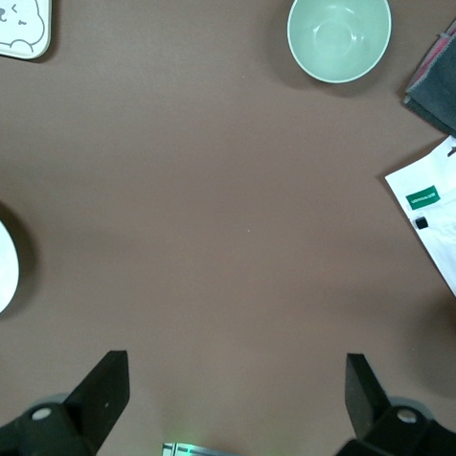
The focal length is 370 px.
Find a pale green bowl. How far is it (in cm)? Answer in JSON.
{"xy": [337, 34], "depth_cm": 46.9}
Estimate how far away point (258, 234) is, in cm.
54.9
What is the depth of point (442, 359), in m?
0.59
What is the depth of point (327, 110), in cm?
50.2
